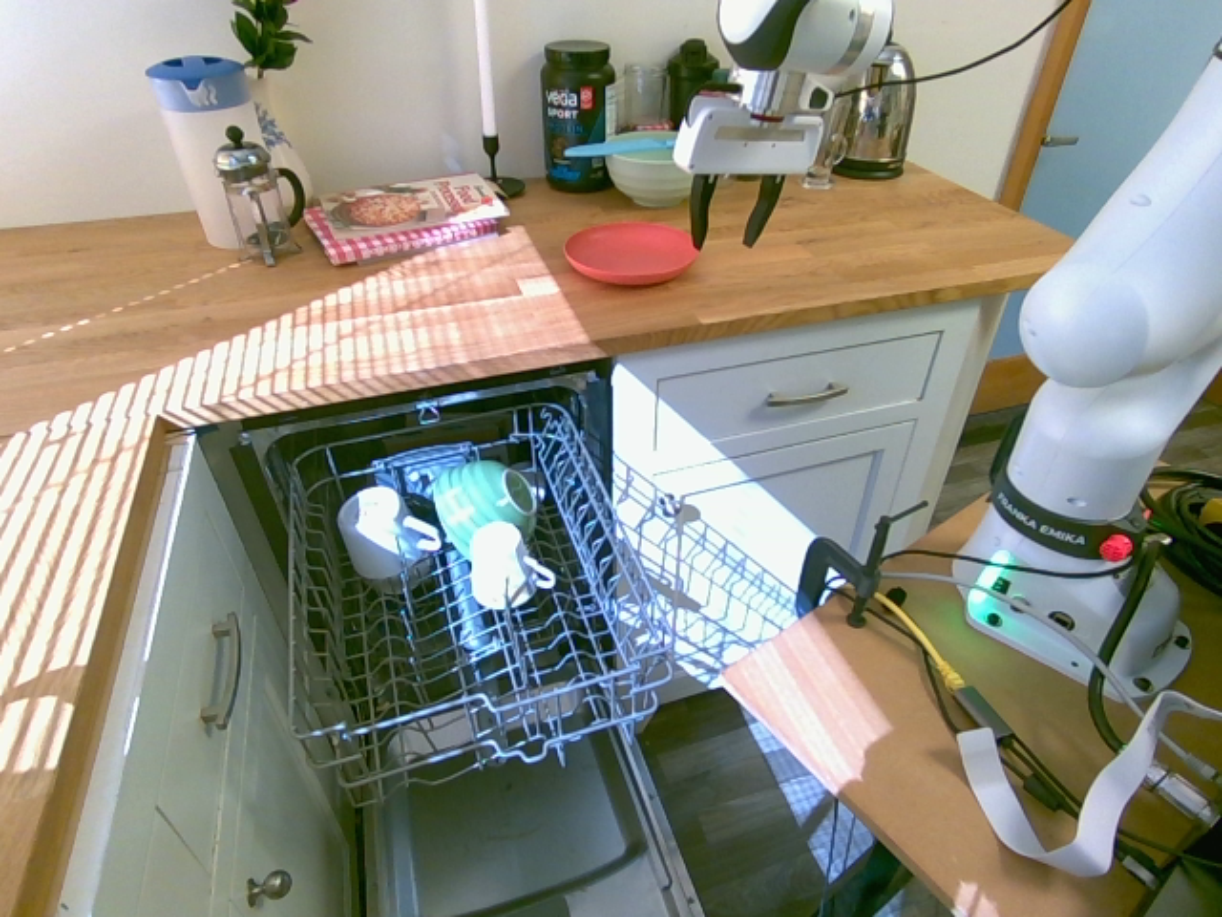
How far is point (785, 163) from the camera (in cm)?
91.0
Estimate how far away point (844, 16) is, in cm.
69.4
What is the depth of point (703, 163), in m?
0.851
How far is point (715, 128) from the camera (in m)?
0.832
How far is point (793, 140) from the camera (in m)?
0.898
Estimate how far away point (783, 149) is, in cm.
89.7
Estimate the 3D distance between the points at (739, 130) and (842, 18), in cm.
17.7
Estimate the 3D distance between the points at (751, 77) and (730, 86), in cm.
2.5
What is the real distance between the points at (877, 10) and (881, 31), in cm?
1.9
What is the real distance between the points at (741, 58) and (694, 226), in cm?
23.7
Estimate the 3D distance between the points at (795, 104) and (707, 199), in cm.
14.0
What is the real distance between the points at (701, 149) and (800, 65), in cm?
14.6
